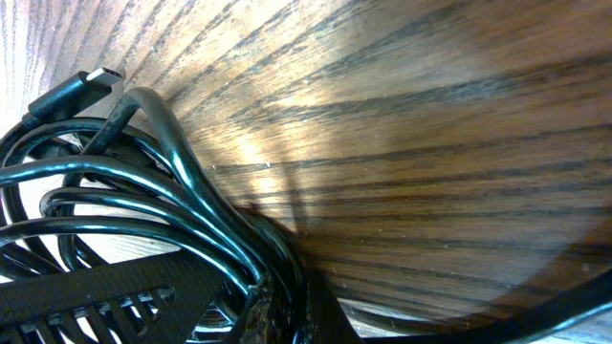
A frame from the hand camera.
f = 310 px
**Question:** Is point (325,249) less than 60 millimetres out from the lens?
**Answer:** No.

**Question:** distance camera point (120,15)
Use a full sentence.
**Answer:** The camera is separated from point (120,15) by 91 millimetres.

**Question:** When you look at this photo, can you tell me which of the two, point (430,242) or point (132,156), is positioned farther away from the camera that took it? Use a full sentence.
**Answer:** Out of point (430,242) and point (132,156), the one further from the camera is point (132,156).

**Question:** Point (439,250) is how far from the camera? Use a full sentence.
**Answer:** The photo places point (439,250) at a depth of 67 millimetres.

**Question:** Distance between point (120,15) and point (207,68) please
Use a full sentence.
**Answer:** As the crow flies, point (120,15) to point (207,68) is 36 millimetres.

**Question:** How far is point (318,286) from me, looking through this camera? Use a full sentence.
**Answer:** Point (318,286) has a depth from the camera of 78 millimetres.

**Question:** Guess how far point (207,68) is from the lens. Use a full sentence.
**Answer:** The distance from the camera to point (207,68) is 81 millimetres.

